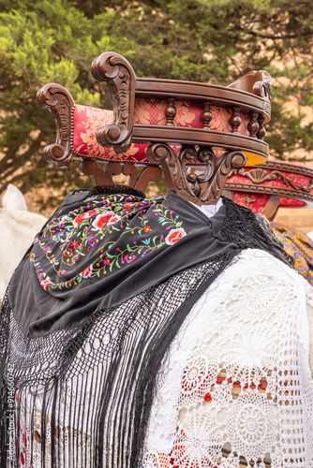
Question: Please tell me how long the carved wooden scrollwork at pixel x=120, y=99 is. I need it in metres.
Answer: about 0.22 m

Question: Depth of the carved wooden scrollwork at pixel x=120, y=99 from the viewer (metres)?
Answer: about 1.57 m

Question: What's the depth to the ornate wooden saddle frame at pixel x=165, y=133 (metres)?
Answer: about 1.61 m

Question: how far the carved wooden scrollwork at pixel x=120, y=99 from the ornate wooden saddle frame at pixel x=165, y=133
I need it in metres.
Answer: about 0.13 m

